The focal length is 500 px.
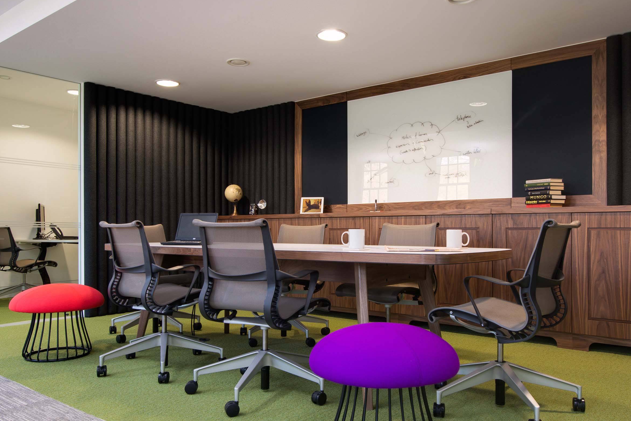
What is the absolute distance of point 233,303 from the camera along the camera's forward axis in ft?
8.90

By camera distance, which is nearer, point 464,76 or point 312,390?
point 312,390

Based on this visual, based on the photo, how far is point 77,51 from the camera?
15.4ft

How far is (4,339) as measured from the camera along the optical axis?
14.4ft

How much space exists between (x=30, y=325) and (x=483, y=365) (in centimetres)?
366

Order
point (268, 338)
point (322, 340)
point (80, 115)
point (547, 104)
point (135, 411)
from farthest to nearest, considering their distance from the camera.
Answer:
point (80, 115) → point (547, 104) → point (268, 338) → point (135, 411) → point (322, 340)

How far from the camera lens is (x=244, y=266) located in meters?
2.68

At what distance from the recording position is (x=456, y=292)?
4.43 metres

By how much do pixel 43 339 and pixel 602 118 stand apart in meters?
5.08

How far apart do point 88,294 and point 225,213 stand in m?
3.35

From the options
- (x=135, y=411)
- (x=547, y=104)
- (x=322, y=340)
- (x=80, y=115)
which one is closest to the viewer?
(x=322, y=340)

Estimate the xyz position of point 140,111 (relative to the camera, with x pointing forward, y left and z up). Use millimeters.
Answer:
(6099, 2043, 1152)

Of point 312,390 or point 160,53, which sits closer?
point 312,390

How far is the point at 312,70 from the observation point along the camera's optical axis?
515 centimetres

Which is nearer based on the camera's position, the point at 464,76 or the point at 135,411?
the point at 135,411

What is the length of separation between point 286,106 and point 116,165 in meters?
2.15

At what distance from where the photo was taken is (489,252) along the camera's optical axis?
2.71 metres

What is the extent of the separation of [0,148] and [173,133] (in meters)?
2.25

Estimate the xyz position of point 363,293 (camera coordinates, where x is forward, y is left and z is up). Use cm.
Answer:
(260, -25, -44)

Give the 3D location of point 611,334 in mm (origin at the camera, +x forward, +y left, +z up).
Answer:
(3586, -2191, -915)

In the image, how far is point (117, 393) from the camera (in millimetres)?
2821

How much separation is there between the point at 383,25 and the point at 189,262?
2.60 meters

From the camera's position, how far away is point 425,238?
3.86 metres
